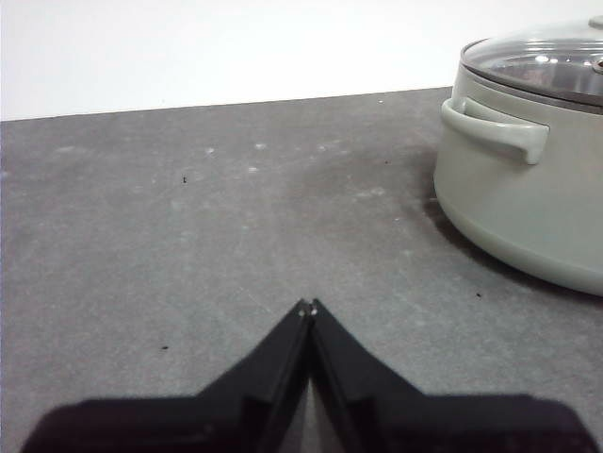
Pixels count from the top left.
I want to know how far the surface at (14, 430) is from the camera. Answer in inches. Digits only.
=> 8.9
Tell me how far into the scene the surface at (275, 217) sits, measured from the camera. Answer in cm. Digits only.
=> 40.3
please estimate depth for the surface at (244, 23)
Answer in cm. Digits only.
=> 66.2
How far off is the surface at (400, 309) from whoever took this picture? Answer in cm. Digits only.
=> 29.9
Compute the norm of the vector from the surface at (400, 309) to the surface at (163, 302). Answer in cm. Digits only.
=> 16.8
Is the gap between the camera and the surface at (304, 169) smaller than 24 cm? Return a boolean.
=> false
